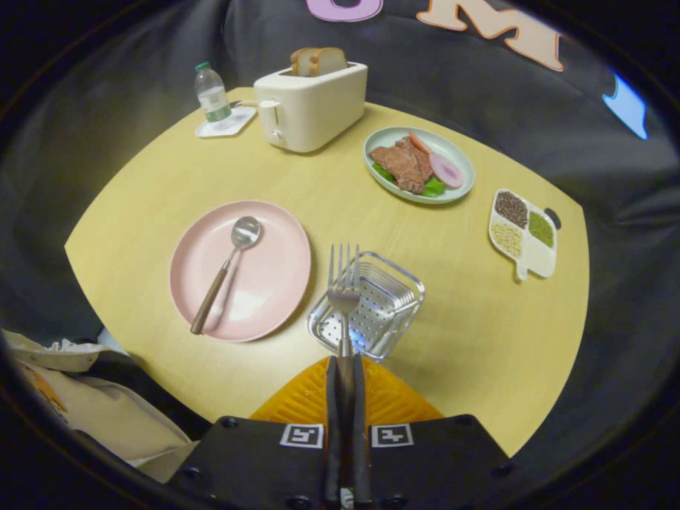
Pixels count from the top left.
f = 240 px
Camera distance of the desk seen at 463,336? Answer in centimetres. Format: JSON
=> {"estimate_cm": 28}
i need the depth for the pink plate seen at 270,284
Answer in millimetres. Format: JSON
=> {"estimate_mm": 306}
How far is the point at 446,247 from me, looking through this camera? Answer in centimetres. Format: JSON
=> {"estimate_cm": 33}
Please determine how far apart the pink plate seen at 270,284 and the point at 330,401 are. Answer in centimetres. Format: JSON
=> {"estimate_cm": 24}
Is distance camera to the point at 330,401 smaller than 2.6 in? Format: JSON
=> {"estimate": false}
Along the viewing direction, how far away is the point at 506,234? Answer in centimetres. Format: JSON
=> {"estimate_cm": 32}
